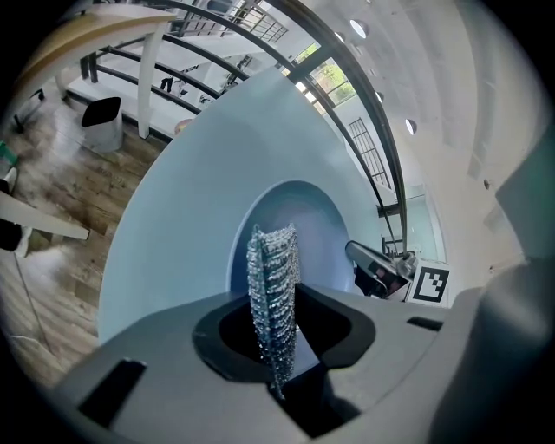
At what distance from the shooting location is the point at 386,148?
605mm

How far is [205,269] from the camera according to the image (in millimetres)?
111

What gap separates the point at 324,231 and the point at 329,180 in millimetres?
168

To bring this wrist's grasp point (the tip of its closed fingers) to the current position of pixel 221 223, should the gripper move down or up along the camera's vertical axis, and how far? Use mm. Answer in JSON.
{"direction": "up", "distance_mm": 52}

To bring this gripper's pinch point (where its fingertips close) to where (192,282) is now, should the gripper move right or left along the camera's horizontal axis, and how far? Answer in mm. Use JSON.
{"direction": "left", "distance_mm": 86}

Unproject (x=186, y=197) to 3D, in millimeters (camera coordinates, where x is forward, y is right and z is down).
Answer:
(109, -88, -23)

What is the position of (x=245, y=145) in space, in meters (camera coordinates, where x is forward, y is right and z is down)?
(0.166, -0.046, -0.107)

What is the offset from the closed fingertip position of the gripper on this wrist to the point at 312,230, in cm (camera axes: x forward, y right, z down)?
(11.0, 5.0, -3.9)

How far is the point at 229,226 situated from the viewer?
0.14 m

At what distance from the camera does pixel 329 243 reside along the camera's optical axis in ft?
0.79

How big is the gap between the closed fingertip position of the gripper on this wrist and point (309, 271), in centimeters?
10.3

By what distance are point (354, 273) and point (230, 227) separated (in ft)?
0.84

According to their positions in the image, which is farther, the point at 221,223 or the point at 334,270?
the point at 334,270

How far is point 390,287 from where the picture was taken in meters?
0.17

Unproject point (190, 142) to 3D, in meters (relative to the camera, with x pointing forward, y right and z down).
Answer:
(0.115, -0.096, -0.086)

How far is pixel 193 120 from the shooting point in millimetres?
117

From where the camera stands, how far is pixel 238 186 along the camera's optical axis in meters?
0.15

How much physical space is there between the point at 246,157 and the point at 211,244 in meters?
0.12

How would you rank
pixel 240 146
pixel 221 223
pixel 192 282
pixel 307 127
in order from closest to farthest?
1. pixel 192 282
2. pixel 221 223
3. pixel 240 146
4. pixel 307 127

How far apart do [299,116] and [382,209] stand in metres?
1.44

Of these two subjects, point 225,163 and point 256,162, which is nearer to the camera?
point 225,163

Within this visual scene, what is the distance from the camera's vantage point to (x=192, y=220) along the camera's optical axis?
0.11 m

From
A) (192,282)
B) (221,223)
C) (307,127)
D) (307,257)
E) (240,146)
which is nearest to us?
(192,282)

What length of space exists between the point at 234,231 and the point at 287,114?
306 millimetres

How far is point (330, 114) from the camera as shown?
534 millimetres

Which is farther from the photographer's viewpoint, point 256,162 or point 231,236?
point 256,162

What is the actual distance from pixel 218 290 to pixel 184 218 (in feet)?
0.25
